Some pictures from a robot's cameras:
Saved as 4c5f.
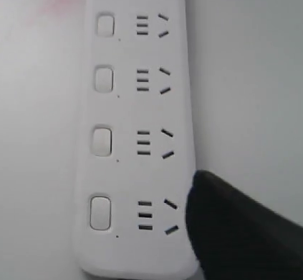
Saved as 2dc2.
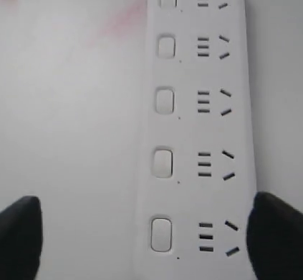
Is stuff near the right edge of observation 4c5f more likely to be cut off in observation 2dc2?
yes
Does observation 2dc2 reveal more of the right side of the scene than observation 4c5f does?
no
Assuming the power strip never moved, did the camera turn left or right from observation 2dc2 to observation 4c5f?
right
